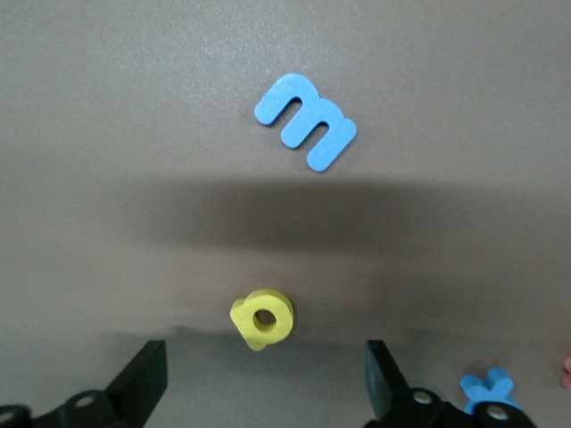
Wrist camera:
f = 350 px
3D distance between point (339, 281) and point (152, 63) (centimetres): 12
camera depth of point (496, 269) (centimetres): 16
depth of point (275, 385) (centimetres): 17
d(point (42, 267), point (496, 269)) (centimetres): 21
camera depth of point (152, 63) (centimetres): 14
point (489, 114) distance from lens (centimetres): 14
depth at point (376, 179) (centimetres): 15
